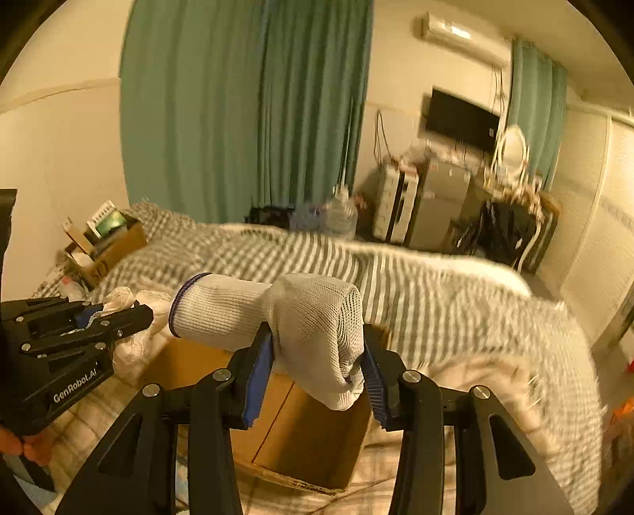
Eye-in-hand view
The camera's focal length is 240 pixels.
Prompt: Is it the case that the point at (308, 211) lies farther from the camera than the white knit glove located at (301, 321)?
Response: yep

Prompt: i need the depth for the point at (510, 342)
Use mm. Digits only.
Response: 307

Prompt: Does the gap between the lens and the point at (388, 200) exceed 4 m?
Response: nope

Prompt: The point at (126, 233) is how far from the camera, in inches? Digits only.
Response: 17.5

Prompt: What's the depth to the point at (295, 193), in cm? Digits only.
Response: 229.3

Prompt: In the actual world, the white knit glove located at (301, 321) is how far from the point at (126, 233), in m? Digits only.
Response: 0.567

